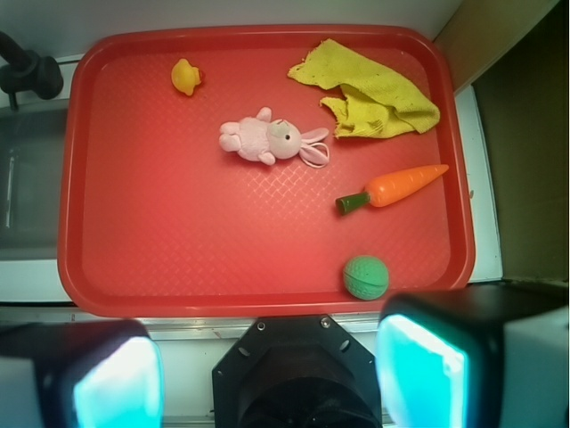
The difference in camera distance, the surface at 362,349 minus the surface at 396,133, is -4.7 centimetres.
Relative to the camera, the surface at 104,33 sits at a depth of 31.4 centimetres.
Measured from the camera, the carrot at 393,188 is 28.8 centimetres away.
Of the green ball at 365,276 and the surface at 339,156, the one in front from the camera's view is the green ball at 365,276.
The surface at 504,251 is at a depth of 31.0 centimetres.
